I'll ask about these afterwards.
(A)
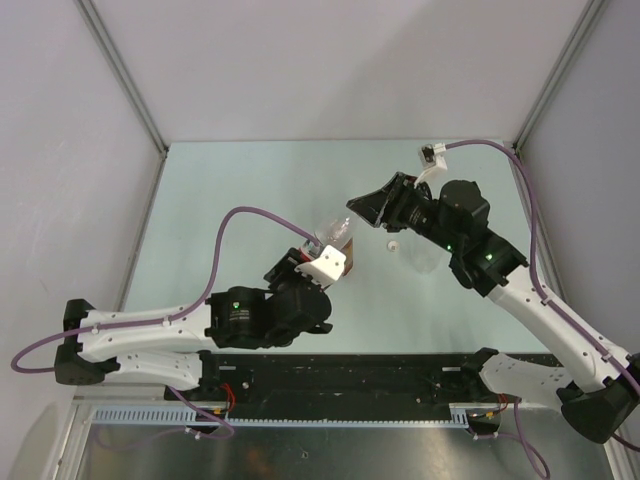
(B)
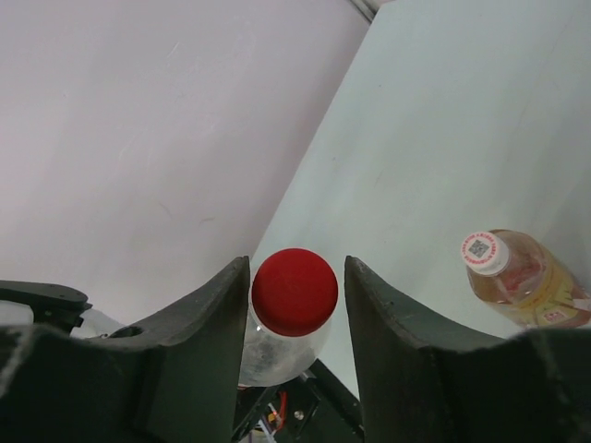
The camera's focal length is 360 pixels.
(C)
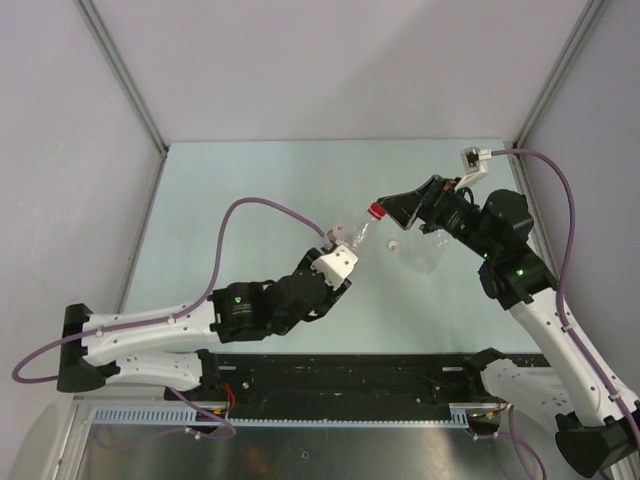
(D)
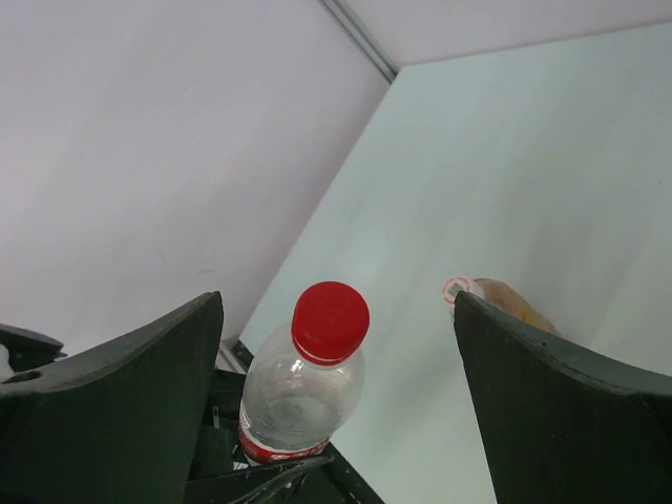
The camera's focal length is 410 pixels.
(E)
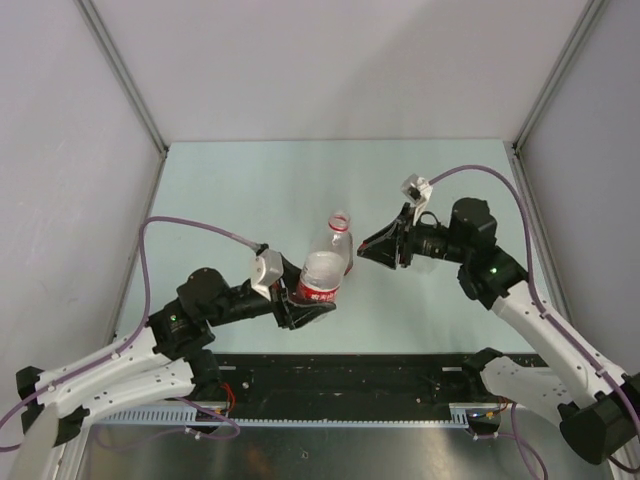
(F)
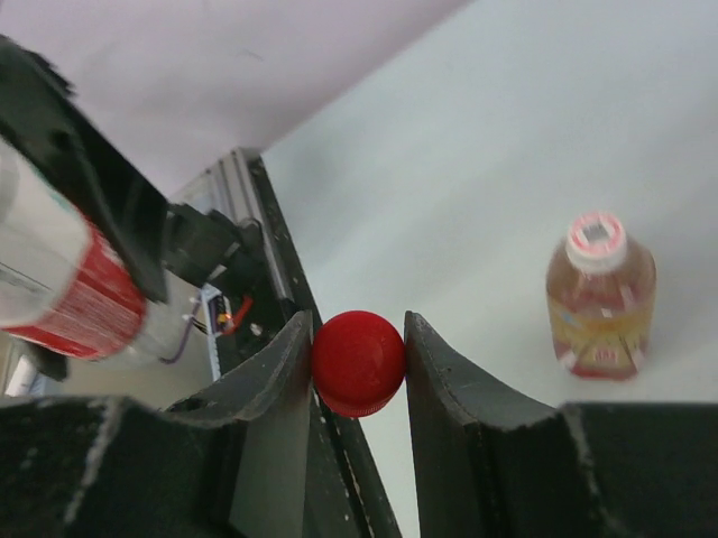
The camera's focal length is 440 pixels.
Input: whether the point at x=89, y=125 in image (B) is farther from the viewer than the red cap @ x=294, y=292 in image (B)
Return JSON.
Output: {"answer": true}
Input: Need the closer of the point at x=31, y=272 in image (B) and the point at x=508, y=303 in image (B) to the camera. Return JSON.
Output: {"answer": "point at x=508, y=303 in image (B)"}
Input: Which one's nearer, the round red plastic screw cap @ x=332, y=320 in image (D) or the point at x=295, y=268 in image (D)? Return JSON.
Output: {"answer": "round red plastic screw cap @ x=332, y=320 in image (D)"}
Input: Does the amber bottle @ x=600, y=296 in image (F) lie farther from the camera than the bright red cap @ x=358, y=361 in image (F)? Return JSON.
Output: {"answer": true}
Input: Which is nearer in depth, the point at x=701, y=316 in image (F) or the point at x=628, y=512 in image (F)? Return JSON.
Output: {"answer": "point at x=628, y=512 in image (F)"}
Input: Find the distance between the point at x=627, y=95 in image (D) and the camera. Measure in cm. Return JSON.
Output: {"answer_cm": 51.0}
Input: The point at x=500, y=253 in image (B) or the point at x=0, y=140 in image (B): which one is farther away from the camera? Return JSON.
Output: {"answer": "point at x=0, y=140 in image (B)"}
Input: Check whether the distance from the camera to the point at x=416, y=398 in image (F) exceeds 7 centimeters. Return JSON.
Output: {"answer": true}
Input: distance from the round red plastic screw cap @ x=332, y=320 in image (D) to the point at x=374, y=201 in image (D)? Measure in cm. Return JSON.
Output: {"answer_cm": 61.6}
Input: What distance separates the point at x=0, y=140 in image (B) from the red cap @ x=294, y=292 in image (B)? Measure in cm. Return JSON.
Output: {"answer_cm": 68.2}
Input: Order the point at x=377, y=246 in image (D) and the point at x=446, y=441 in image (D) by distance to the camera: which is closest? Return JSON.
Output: {"answer": "point at x=446, y=441 in image (D)"}
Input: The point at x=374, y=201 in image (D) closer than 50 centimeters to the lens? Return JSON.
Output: {"answer": false}
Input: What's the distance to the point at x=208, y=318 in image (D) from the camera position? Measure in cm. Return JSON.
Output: {"answer_cm": 13.3}
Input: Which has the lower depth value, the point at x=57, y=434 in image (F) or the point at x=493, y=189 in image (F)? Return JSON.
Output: {"answer": "point at x=57, y=434 in image (F)"}
